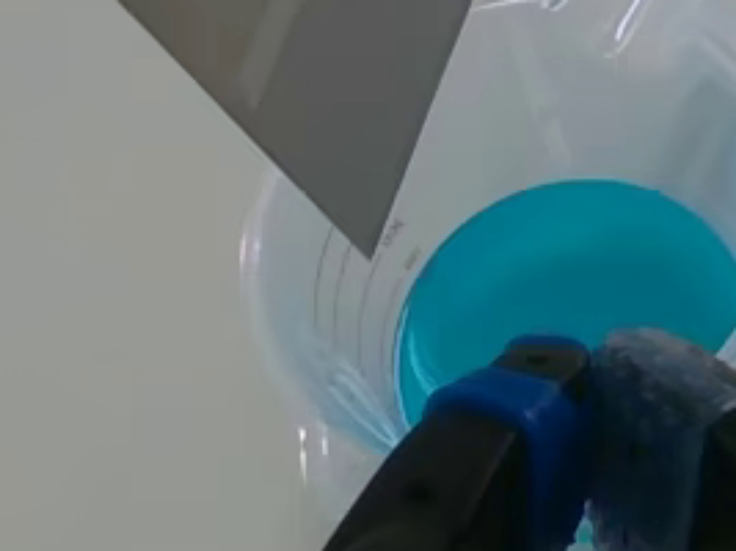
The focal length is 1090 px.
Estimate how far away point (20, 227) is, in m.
0.33
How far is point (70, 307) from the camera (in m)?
0.32
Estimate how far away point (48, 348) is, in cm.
31.2
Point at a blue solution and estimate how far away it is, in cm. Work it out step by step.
Location: (577, 260)
Opposite edges: (404, 321), (720, 245)
Apparent size = sqrt((720 - 404)**2 + (321 - 245)**2) = 325 px
Real size ~ 7.2 cm
Depth = focal length * real size / apparent size = 1090 * 7.2 / 325 = 24.1 cm
